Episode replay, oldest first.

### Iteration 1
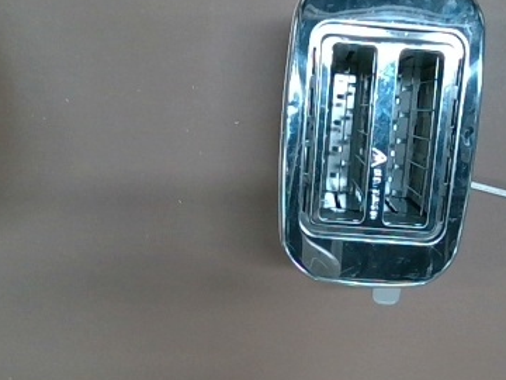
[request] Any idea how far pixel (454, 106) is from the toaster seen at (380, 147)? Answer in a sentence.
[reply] Taking depth into account, pixel (454, 106) and the toaster seen at (380, 147) are 6.8 centimeters apart.
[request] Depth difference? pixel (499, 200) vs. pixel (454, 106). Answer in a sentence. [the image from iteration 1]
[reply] Seen from the camera, pixel (499, 200) lies further off than pixel (454, 106) by about 17.1 centimeters.

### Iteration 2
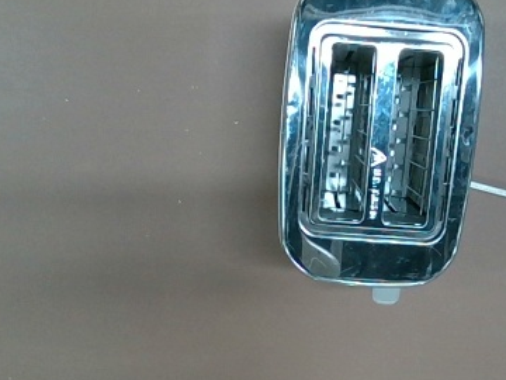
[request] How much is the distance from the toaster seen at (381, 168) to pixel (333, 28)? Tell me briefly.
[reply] Straight-line distance, the toaster seen at (381, 168) to pixel (333, 28): 11.3 centimeters.

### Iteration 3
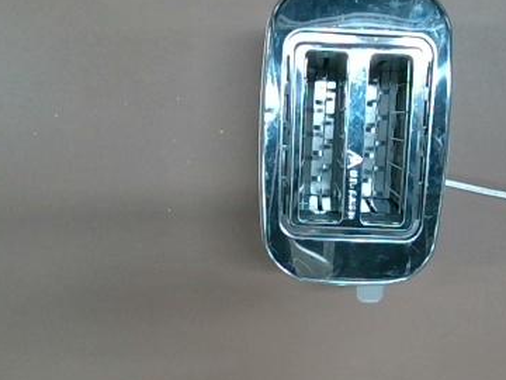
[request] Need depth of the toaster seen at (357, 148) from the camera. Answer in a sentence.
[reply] The depth of the toaster seen at (357, 148) is 44.2 centimeters.
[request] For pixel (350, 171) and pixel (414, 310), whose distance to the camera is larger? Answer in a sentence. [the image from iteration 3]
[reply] As for pixel (350, 171) and pixel (414, 310), the farther away is pixel (414, 310).
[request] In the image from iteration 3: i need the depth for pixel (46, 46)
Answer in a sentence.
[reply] Along the camera's viewing axis, pixel (46, 46) is 64.2 centimeters out.
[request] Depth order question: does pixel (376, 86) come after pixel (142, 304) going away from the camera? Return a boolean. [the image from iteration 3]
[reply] false
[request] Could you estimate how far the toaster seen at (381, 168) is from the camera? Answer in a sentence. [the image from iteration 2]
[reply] The camera is separated from the toaster seen at (381, 168) by 42.6 centimeters.
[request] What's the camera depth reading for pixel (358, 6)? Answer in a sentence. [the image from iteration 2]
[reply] The z-distance from the camera to pixel (358, 6) is 40.9 centimeters.
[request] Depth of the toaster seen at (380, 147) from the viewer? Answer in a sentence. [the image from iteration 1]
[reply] The picture puts the toaster seen at (380, 147) at a depth of 42.5 centimeters.
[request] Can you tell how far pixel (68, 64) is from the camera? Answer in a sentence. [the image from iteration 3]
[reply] The camera's distance to pixel (68, 64) comes out to 64.2 centimeters.
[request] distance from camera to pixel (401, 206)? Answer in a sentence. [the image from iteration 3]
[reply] Pixel (401, 206) is at a depth of 46.1 centimeters.
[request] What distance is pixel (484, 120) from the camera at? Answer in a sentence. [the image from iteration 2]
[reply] From the look of it, pixel (484, 120) is 58.0 centimeters from the camera.
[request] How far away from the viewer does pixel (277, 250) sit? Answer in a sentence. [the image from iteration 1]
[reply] In camera coordinates, pixel (277, 250) has a depth of 62.8 centimeters.
